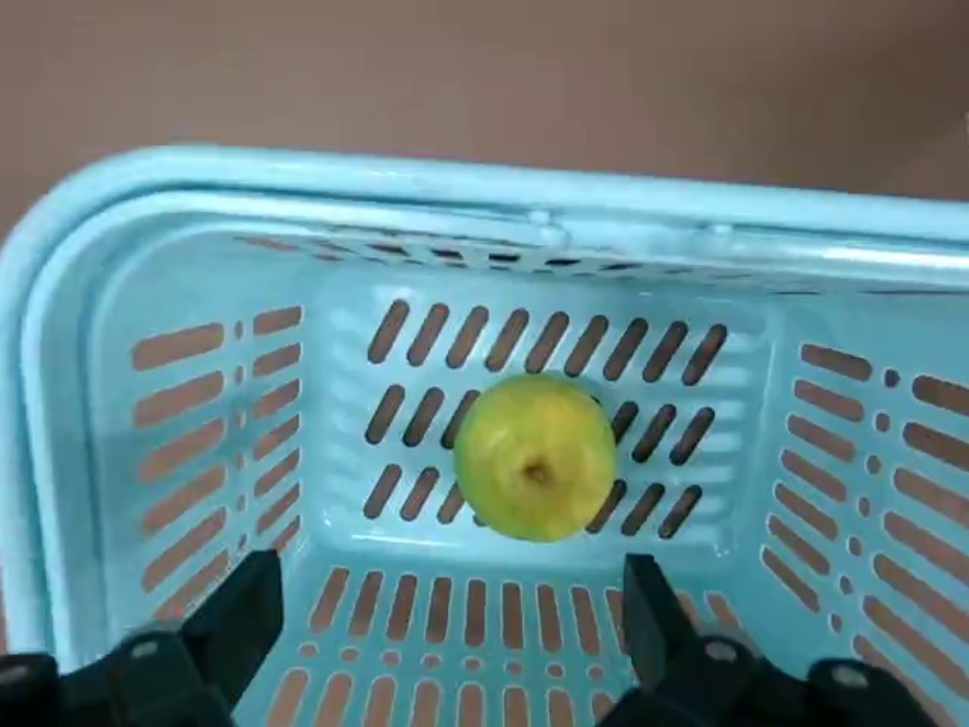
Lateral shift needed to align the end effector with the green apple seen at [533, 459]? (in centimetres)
right by 2.7 centimetres

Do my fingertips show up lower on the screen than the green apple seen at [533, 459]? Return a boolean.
true

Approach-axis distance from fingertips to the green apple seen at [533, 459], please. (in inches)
4.4 inches

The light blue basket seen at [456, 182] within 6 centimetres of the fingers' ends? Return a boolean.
false

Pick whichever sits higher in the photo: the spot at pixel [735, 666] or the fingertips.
the fingertips

